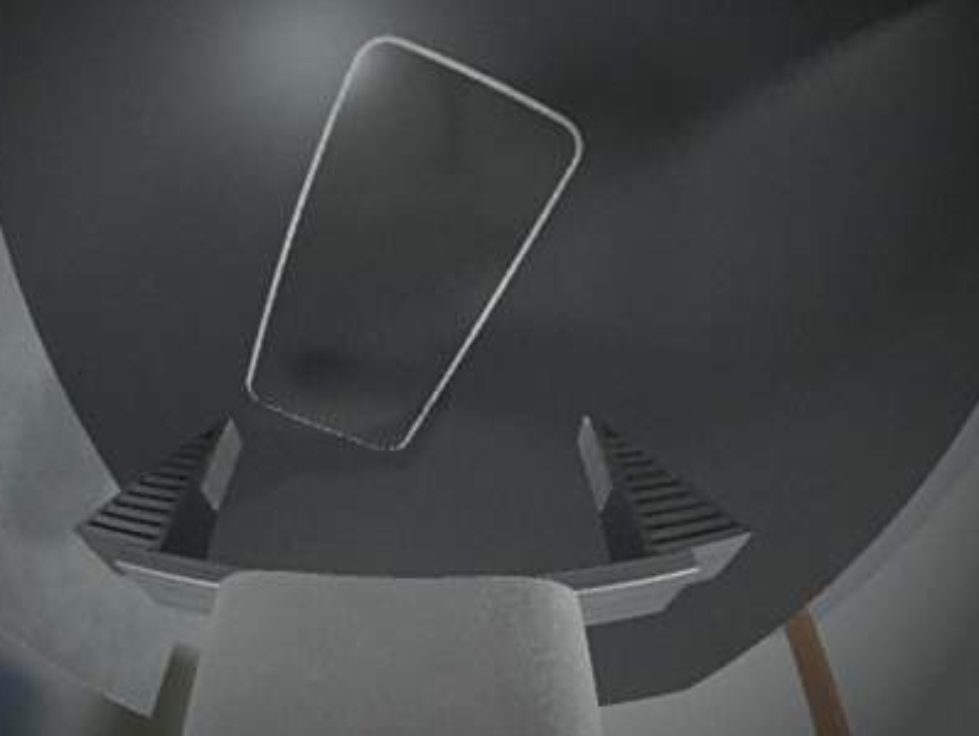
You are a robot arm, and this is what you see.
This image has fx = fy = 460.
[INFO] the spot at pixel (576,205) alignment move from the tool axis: Right: 6 cm / up: 5 cm.
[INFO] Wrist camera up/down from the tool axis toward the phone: Up.
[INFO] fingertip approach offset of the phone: 5 cm.
